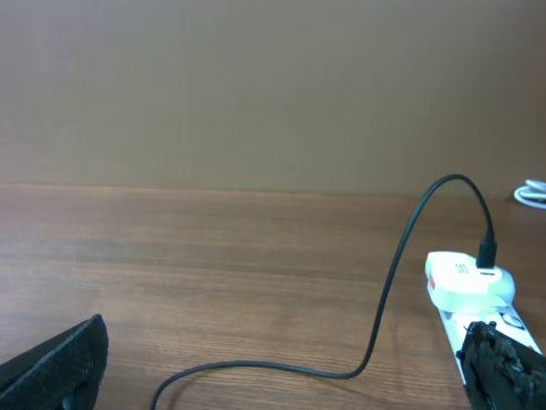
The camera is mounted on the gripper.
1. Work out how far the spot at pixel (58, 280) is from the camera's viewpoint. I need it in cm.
43.4
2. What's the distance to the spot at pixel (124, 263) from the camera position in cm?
46.2
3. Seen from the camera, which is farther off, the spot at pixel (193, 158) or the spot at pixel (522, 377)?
spot at pixel (193, 158)
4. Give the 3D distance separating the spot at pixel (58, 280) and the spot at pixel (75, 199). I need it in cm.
25.0
